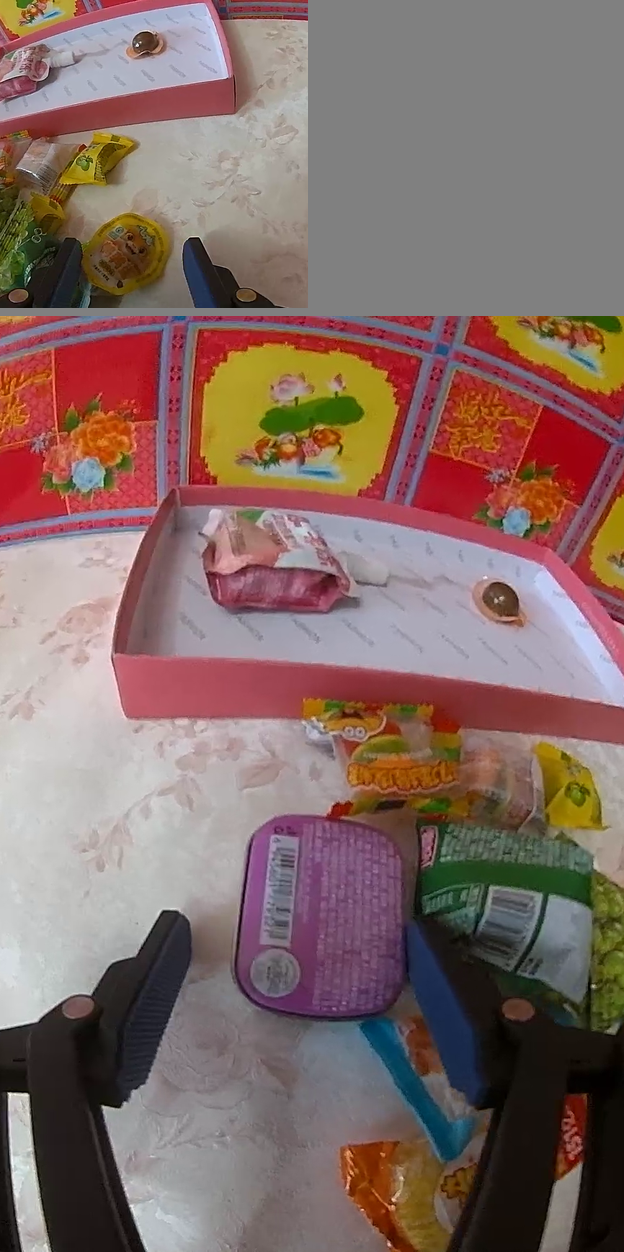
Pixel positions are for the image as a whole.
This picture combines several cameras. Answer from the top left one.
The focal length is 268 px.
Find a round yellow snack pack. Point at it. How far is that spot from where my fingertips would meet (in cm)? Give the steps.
Where the fingertips would meet: at (135, 248), depth ≈ 12.9 cm
Round yellow snack pack: at (130, 253), depth ≈ 12.4 cm
Forward = object depth - fingertip depth = 12.4 - 12.9 = -0.5 cm
Right of the fingertips ≈ -0.3 cm
Down from the fingertips ≈ 0.1 cm
Distance = √(forward² + right² + down²) = √((-0.5)² + (-0.3)² + 0.1²) = 0.6 cm
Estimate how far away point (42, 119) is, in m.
0.196
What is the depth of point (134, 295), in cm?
12.9
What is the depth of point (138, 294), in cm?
12.9
